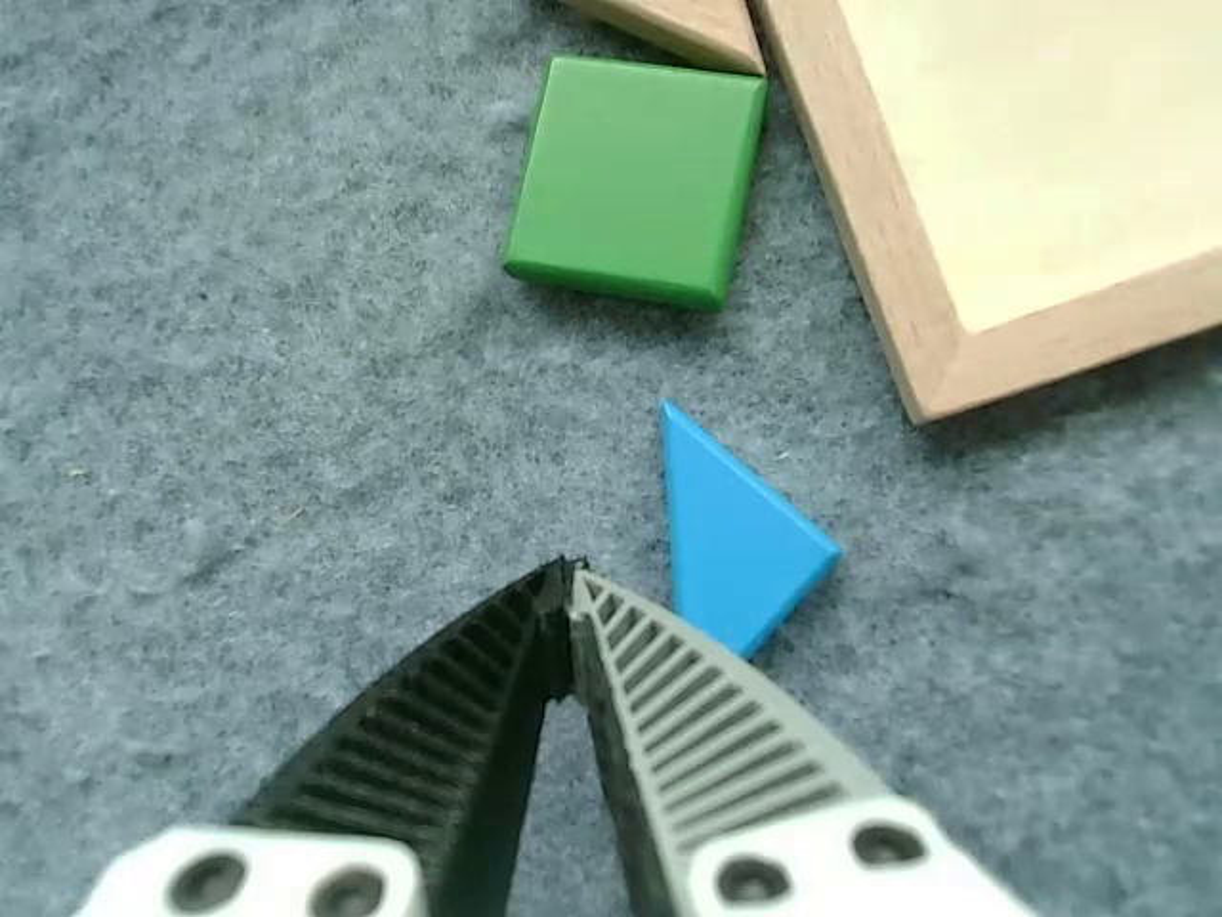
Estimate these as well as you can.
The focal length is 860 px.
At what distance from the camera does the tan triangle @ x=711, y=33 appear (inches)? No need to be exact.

5 in

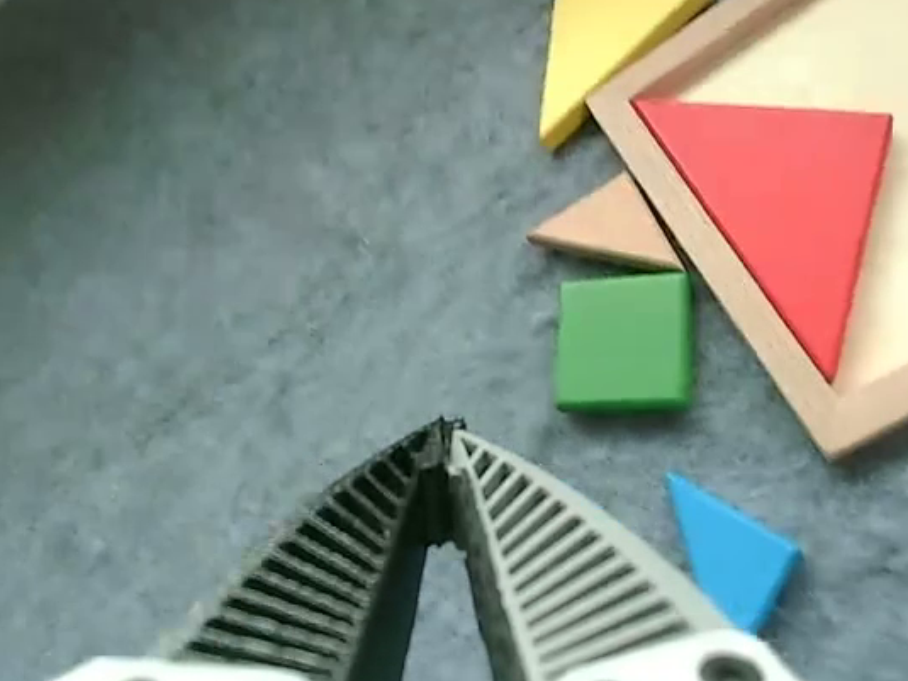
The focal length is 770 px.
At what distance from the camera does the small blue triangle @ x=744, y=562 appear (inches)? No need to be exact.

7 in

